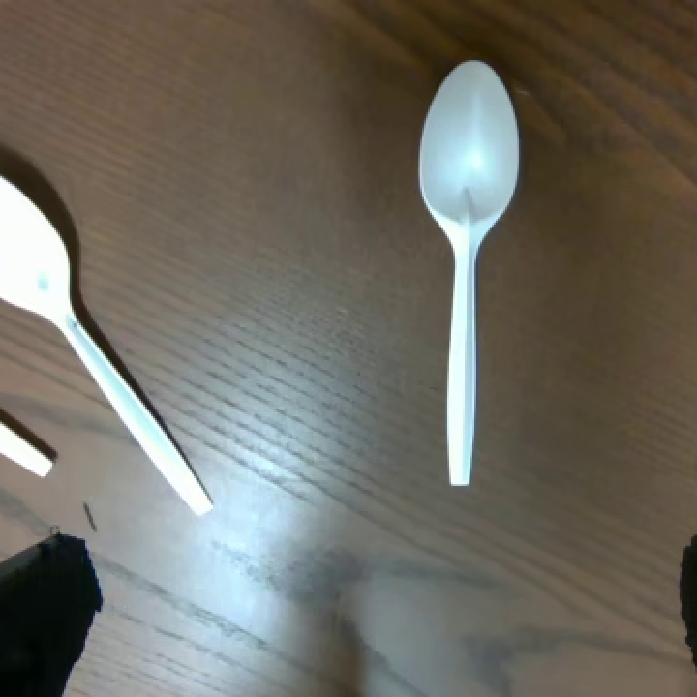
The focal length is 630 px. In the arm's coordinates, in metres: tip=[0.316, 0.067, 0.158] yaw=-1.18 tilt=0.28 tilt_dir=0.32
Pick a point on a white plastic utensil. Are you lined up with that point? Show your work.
White plastic utensil: at (467, 151)
Spot straight below the gripper: (368, 359)
Error right in the image ≈ 0.036 m
Error up in the image ≈ 0.082 m
Image right, in the arm's axes = (cos(yaw), sin(yaw)) = (cos(-1.18), sin(-1.18)) = (0.381, -0.925)
Image up, in the arm's axes = (-sin(yaw), cos(yaw)) = (0.925, 0.381)
Move = error right * image right + error up * image up = 0.036 * (0.381, -0.925) + 0.082 * (0.925, 0.381) = (0.090, -0.002) m
Target = tip + move = (0.316, 0.067) + (0.090, -0.002) = (0.406, 0.065) m
Length of the move = sqrt(0.090^2 + (-0.002)^2) = 0.090 m
Lined up (within 0.02 m)? 0.090 >= 0.02, so no
